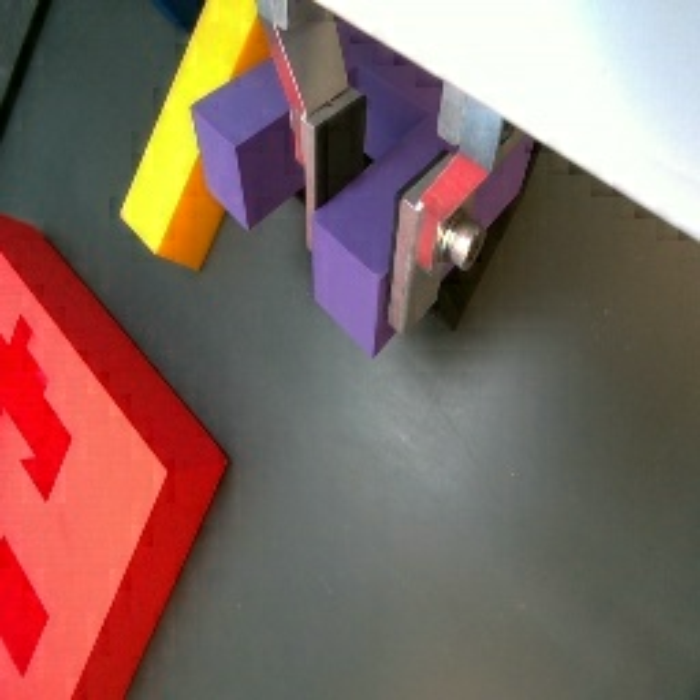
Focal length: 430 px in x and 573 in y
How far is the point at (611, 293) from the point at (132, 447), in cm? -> 23.6 cm
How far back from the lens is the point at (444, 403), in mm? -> 215 mm
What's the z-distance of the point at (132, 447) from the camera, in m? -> 0.218 m
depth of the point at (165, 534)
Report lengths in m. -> 0.232 m
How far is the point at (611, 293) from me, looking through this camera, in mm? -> 190 mm
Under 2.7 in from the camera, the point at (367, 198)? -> no
